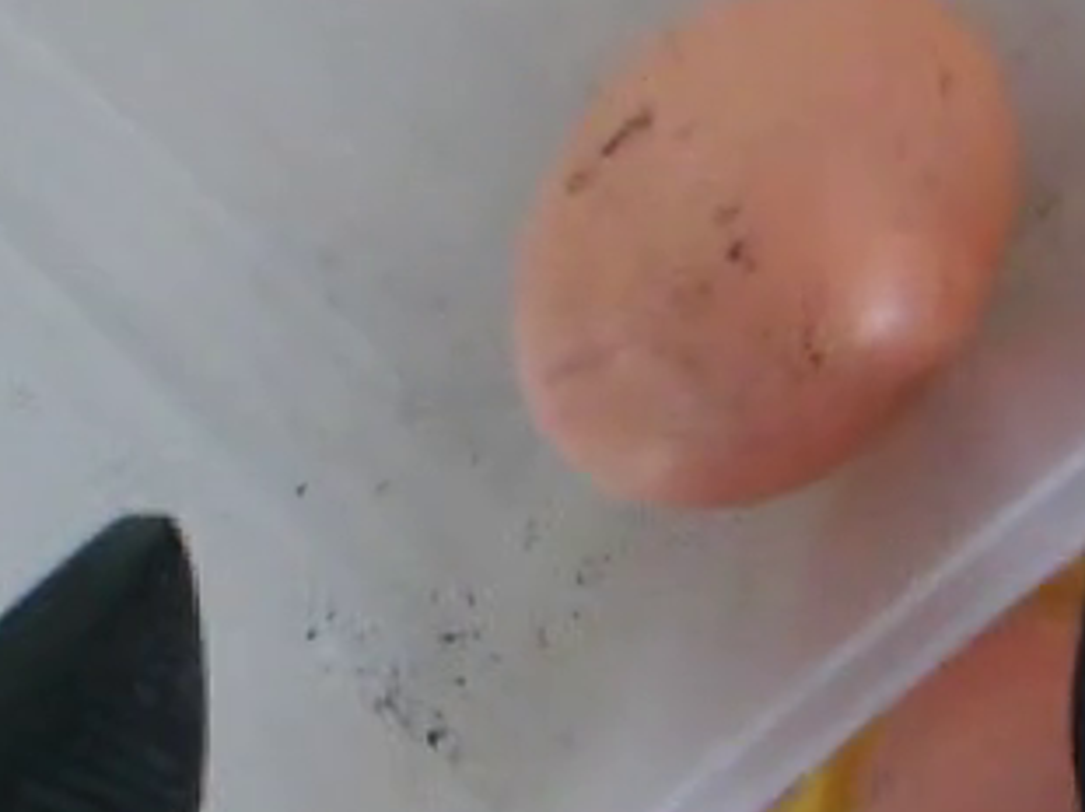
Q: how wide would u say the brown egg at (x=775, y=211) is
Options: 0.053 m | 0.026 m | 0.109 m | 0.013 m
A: 0.053 m
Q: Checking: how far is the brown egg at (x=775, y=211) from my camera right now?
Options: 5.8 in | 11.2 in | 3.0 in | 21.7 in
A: 5.8 in
